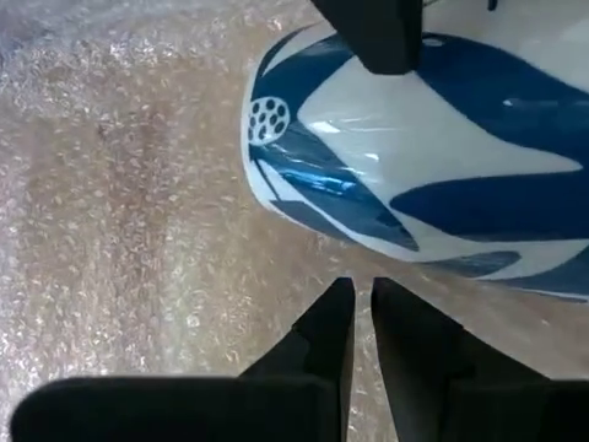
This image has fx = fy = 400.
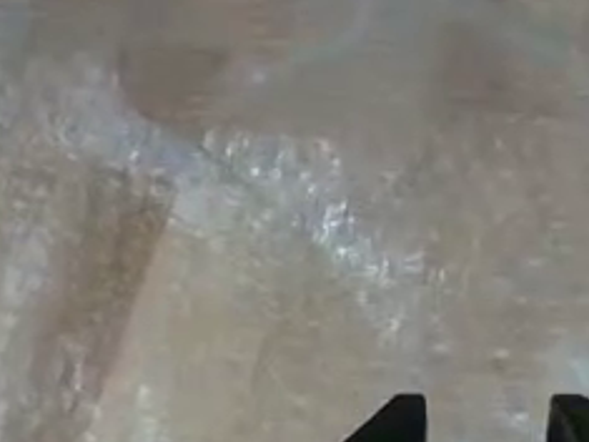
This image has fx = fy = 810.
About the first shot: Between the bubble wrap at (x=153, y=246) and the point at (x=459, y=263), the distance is 6 inches.
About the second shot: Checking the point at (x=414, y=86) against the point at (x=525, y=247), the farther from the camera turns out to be the point at (x=414, y=86).
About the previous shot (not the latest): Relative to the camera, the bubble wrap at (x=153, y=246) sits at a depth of 8 inches.
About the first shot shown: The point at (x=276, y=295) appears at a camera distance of 7 inches.
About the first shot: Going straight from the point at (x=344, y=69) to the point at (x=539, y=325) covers 5 inches.
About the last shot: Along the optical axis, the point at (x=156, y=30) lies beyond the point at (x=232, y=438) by 5 inches.
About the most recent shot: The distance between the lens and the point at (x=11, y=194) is 13 inches.
